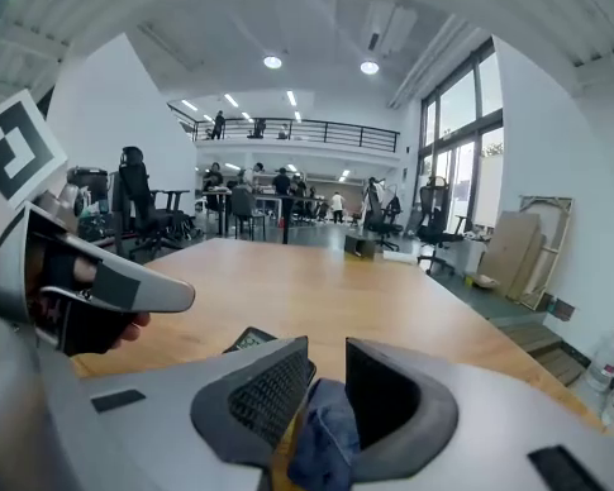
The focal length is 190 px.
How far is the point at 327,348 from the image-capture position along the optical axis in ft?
0.929

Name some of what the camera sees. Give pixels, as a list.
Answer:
- calculator (256, 339)
- cloth (325, 442)

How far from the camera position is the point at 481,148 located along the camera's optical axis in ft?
8.036

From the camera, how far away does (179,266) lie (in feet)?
1.874

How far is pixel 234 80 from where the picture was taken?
505.2 cm

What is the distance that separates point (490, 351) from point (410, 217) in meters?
5.283

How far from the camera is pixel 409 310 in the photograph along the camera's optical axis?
1.318 ft

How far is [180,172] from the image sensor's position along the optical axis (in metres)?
4.247

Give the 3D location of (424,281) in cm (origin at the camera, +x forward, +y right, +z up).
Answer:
(58.9, 41.1, -12.8)

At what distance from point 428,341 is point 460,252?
2.490 m

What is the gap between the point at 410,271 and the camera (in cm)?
68.8

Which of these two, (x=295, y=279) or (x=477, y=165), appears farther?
(x=477, y=165)

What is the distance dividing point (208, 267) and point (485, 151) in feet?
14.078

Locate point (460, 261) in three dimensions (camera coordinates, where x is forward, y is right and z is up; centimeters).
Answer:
(203.2, 199.2, -20.7)

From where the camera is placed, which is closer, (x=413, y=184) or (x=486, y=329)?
(x=486, y=329)

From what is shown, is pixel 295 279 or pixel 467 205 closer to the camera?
pixel 295 279

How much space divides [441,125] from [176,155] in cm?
658.9

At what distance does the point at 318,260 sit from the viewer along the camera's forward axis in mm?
747
